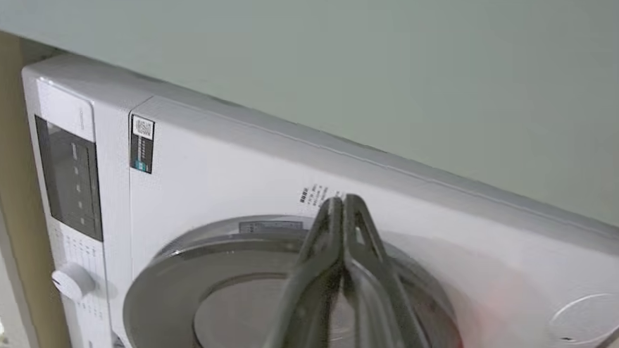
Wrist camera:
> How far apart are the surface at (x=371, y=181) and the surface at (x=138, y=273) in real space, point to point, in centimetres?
34.4 centimetres
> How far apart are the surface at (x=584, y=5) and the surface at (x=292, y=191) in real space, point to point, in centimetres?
32.8 centimetres
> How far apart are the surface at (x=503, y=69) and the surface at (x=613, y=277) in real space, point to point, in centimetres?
34.8 centimetres
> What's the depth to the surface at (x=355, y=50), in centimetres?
30.3 centimetres
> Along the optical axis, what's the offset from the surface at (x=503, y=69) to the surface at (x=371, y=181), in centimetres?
7.3 centimetres
